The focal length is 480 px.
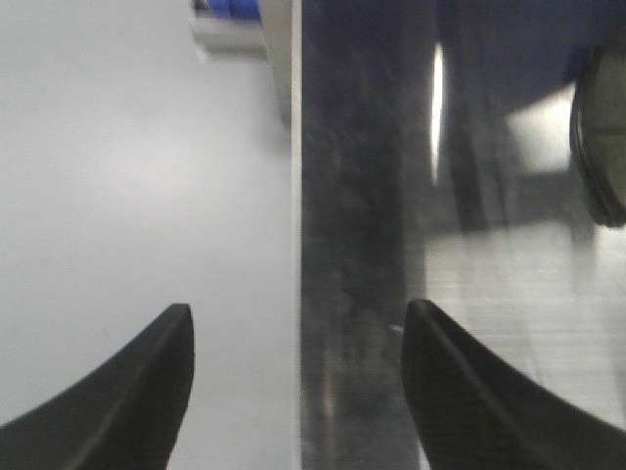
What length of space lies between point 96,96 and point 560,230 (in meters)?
1.039

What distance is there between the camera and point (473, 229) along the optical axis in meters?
0.289

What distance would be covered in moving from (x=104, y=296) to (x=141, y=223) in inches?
6.52

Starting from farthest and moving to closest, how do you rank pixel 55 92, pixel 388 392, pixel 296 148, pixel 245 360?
pixel 55 92
pixel 245 360
pixel 296 148
pixel 388 392

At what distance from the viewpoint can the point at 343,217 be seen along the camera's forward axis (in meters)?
0.295

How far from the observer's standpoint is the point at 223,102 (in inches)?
42.75

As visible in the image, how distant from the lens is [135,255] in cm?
101.9

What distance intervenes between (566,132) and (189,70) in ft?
3.071

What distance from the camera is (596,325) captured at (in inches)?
10.82

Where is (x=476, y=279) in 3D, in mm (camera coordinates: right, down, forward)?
(102, 38, 282)

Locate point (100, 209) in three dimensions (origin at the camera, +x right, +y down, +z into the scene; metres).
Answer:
(-0.432, -0.011, 1.039)

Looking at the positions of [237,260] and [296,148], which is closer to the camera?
[296,148]

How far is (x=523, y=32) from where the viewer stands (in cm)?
32.2

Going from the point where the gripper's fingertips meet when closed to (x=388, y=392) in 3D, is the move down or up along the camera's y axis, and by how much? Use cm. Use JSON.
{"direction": "down", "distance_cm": 6.9}

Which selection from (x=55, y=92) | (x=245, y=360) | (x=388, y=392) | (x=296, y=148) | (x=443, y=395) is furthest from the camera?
(x=55, y=92)

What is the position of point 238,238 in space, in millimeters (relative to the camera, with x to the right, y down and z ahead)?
(-135, 52, 1024)

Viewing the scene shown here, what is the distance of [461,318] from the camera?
0.277 metres

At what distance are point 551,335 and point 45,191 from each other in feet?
3.457

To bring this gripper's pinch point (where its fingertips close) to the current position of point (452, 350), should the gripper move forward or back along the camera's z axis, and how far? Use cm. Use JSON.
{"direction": "back", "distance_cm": 2.7}

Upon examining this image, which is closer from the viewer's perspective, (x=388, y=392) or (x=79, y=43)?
(x=388, y=392)

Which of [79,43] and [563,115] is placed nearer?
[563,115]

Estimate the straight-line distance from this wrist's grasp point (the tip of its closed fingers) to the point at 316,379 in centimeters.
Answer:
16.6

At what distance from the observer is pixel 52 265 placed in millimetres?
1020

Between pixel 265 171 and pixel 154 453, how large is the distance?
38.14 inches

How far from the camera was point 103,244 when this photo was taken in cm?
102.4

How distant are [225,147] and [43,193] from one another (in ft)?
1.330

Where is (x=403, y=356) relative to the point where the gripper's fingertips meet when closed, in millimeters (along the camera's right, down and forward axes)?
(25, 6, 1)
